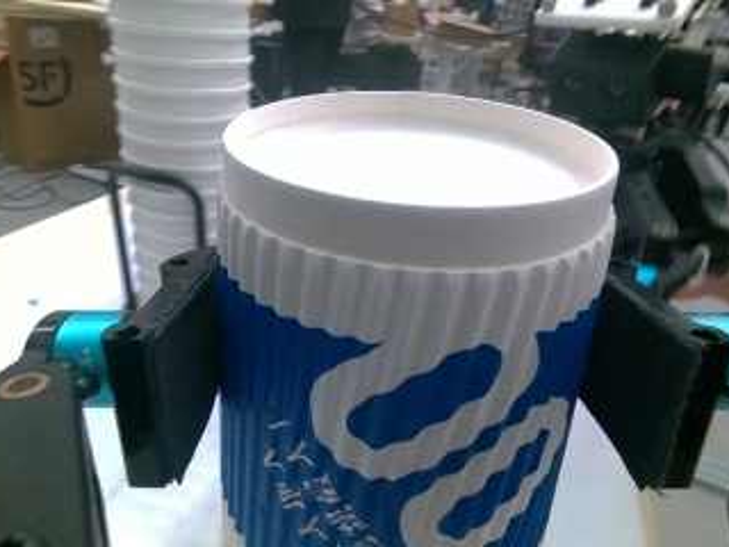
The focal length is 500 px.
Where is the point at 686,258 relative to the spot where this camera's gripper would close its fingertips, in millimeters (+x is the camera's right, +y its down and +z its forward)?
(98, -12, 48)

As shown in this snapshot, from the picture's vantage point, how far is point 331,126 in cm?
9.0

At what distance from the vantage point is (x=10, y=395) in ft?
0.197

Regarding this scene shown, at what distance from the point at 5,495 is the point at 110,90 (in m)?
2.741

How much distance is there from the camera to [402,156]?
0.076 m

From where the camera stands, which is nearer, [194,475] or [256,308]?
[256,308]

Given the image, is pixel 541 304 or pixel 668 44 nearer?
pixel 541 304

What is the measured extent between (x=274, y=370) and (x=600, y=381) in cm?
5.8

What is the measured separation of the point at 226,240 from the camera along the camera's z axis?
0.243 ft

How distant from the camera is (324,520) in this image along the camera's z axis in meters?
0.073

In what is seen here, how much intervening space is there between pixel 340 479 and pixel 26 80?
2604mm

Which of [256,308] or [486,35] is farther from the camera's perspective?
[486,35]

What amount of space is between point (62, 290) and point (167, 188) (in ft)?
0.572

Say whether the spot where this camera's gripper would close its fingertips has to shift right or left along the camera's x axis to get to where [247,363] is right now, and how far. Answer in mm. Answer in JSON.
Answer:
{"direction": "left", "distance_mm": 23}

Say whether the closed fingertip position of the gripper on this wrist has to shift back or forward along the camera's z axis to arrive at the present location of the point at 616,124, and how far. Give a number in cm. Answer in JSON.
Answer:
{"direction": "forward", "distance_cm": 9.1}

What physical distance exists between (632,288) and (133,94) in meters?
0.270

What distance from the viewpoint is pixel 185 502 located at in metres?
0.243

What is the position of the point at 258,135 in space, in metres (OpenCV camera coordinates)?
(-0.018, -0.023, 0.081)

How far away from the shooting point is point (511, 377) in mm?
67

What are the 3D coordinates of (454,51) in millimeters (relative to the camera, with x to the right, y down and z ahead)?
(427, -1062, 2372)

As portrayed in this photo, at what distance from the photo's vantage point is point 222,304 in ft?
0.265

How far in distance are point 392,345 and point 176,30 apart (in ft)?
0.820

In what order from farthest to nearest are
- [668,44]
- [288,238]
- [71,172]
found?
[71,172] > [668,44] > [288,238]

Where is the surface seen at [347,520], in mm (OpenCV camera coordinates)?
(-3, 36, 72)

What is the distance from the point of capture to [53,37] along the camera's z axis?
6.784 ft

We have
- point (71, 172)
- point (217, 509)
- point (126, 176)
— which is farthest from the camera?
point (71, 172)

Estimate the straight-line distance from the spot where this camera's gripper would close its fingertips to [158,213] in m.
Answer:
0.227
